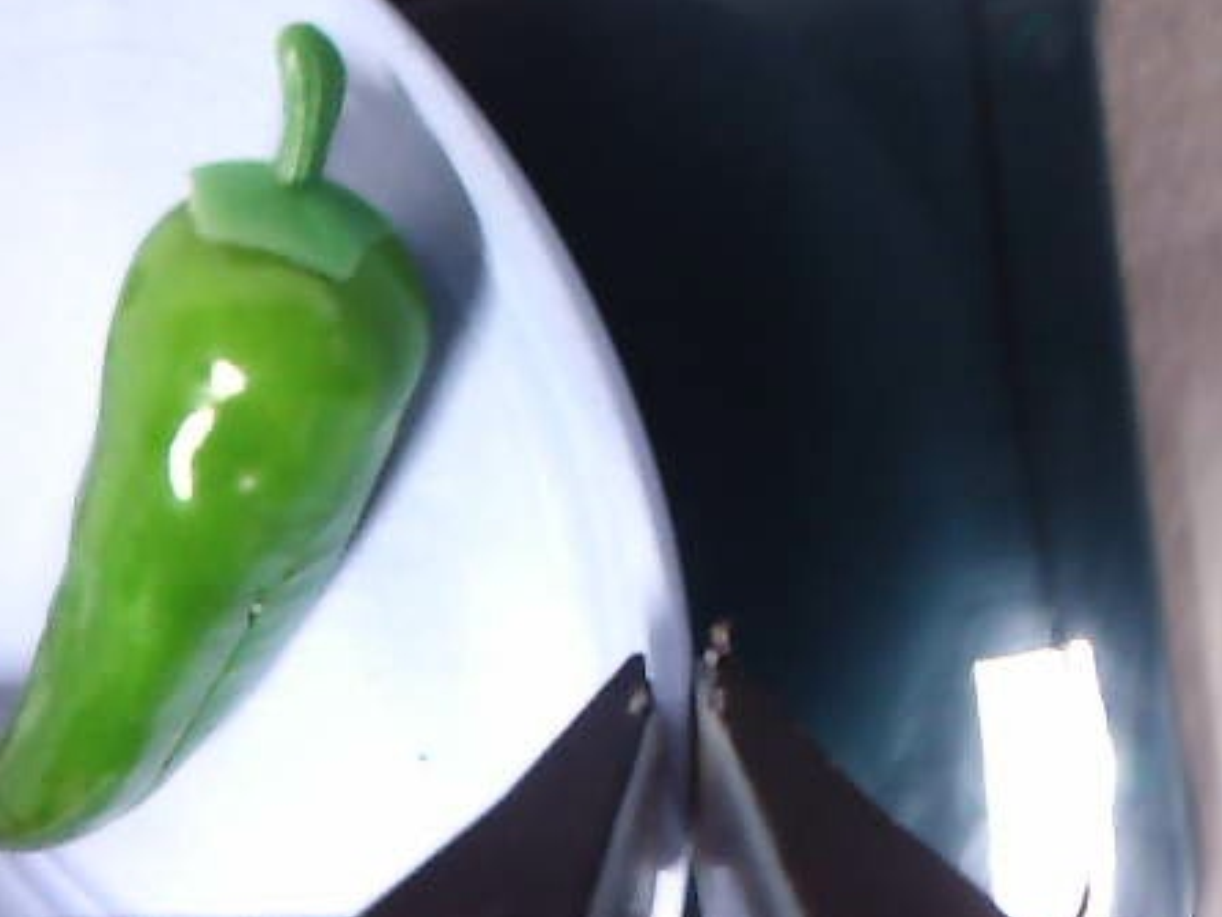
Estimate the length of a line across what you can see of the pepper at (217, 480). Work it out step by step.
Real size: about 3.4 cm
Opposite edges: (98, 414), (345, 552)
Size in pixels = sqrt((345 - 98)^2 + (552 - 414)^2) = 283 px
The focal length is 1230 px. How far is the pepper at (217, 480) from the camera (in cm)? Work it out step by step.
Depth = focal length * real size / size in pixels = 1230 * 3.4 / 283 = 14.8 cm
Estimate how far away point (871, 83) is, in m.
0.159
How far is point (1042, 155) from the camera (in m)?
0.149
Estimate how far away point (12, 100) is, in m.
0.169
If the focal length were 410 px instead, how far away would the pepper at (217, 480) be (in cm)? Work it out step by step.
Depth = focal length * real size / size in pixels = 410 * 3.4 / 283 = 4.9 cm
